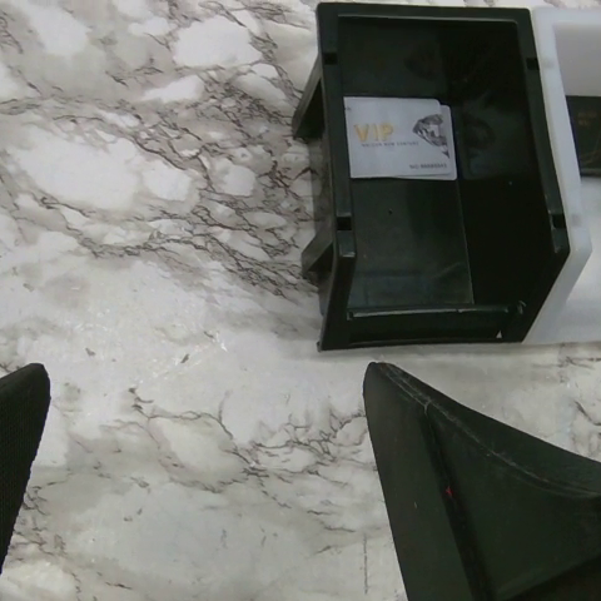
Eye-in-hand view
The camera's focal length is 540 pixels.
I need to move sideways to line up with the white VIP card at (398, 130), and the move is twelve centimetres to the right.
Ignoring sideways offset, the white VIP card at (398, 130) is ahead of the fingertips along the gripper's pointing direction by twenty-three centimetres.
